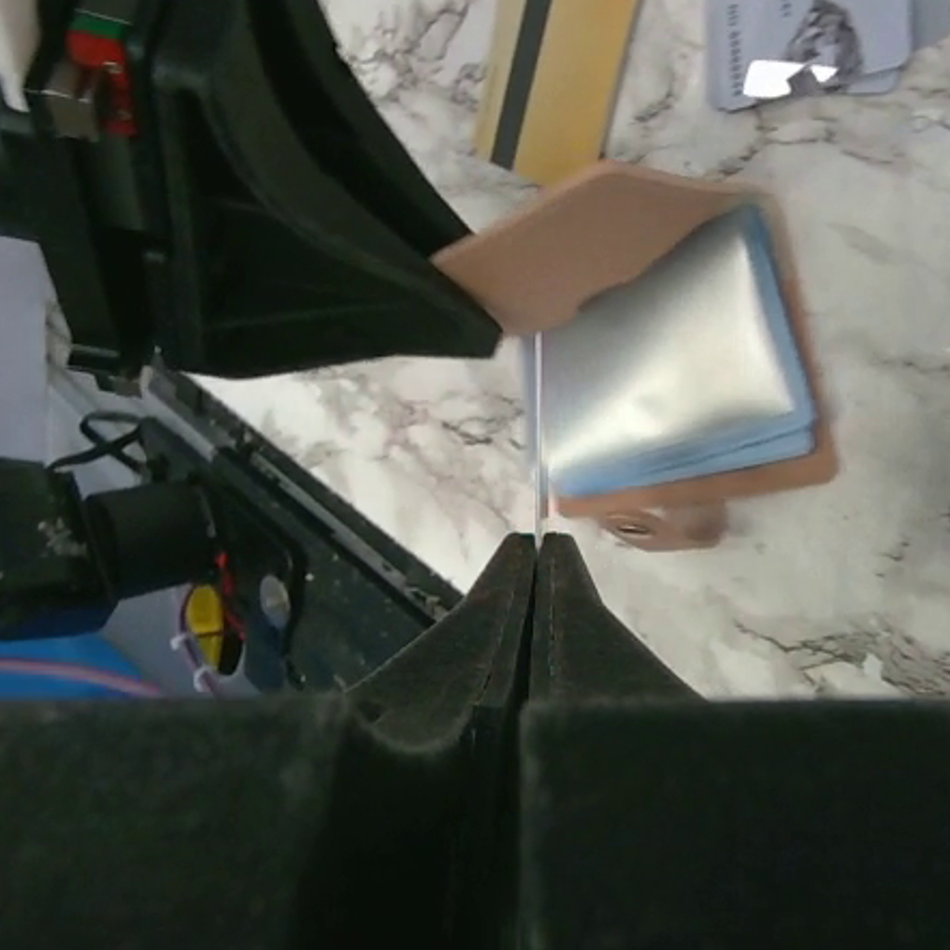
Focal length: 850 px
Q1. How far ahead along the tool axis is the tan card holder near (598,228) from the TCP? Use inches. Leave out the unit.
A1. 3.7

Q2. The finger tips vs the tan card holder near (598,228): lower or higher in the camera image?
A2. lower

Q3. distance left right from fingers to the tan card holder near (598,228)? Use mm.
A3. right 12

